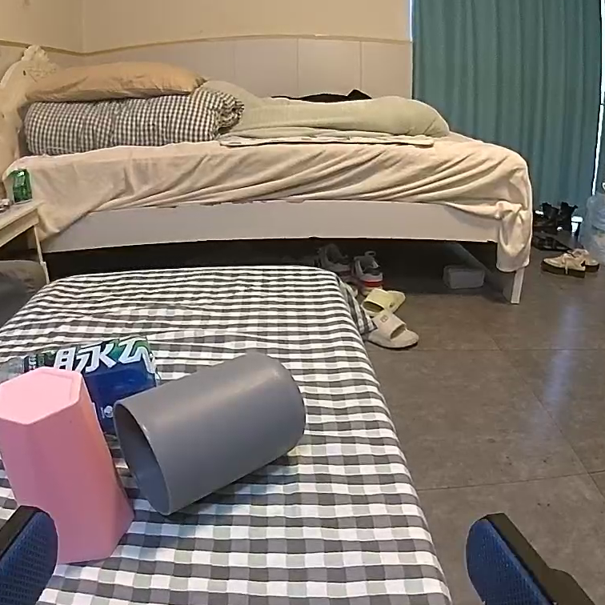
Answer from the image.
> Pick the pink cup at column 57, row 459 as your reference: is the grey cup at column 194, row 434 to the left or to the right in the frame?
right
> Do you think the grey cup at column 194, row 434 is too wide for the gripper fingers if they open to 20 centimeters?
no
